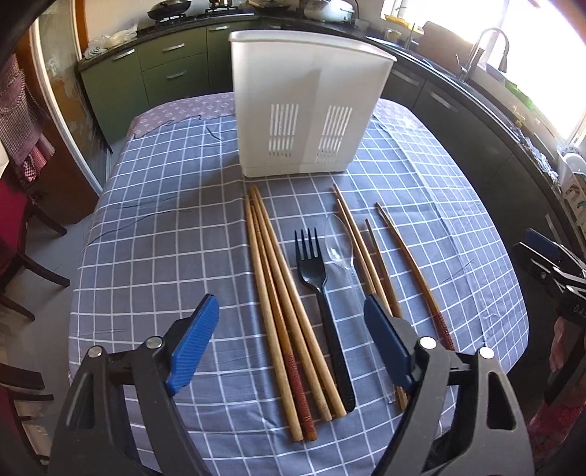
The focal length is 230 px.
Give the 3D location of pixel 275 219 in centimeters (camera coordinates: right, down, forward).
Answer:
(-1.6, -2.1, 22.7)

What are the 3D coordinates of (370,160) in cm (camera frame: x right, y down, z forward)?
(11.4, -11.4, 29.5)

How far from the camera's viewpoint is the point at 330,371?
162mm

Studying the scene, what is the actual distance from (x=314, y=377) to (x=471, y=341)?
0.191 m

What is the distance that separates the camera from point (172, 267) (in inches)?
7.48

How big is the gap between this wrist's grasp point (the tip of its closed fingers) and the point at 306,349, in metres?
0.065

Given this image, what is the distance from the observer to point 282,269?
0.198 metres

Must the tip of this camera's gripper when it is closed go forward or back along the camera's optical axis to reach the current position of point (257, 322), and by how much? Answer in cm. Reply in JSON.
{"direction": "forward", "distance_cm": 4.6}

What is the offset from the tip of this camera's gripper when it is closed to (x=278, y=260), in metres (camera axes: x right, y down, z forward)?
(-0.011, -0.016, 0.071)

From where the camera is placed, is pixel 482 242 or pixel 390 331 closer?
pixel 390 331

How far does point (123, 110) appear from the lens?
3.397ft

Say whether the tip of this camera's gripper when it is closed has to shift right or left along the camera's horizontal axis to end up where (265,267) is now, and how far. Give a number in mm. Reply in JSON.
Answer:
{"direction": "left", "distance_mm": 22}

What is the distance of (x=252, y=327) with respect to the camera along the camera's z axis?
173 millimetres

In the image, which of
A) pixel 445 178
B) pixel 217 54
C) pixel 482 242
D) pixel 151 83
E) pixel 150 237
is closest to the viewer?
pixel 150 237

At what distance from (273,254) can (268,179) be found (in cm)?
9.6

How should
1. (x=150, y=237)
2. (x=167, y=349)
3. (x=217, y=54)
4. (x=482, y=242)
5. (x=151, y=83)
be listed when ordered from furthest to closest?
1. (x=217, y=54)
2. (x=151, y=83)
3. (x=482, y=242)
4. (x=150, y=237)
5. (x=167, y=349)

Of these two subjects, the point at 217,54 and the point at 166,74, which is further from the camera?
the point at 217,54

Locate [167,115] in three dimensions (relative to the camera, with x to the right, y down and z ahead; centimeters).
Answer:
(-22.1, -22.2, 31.5)

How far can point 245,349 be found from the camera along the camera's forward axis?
0.538 feet

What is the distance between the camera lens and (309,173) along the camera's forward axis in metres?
0.266

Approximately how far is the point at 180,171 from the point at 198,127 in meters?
0.101

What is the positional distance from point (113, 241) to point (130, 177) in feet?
0.328

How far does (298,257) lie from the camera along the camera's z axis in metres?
0.207

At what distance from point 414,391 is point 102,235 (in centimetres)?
29.8

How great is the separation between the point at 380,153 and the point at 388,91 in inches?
27.28

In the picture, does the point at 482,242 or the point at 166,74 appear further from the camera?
the point at 166,74

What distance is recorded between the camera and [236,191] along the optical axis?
23.8 cm
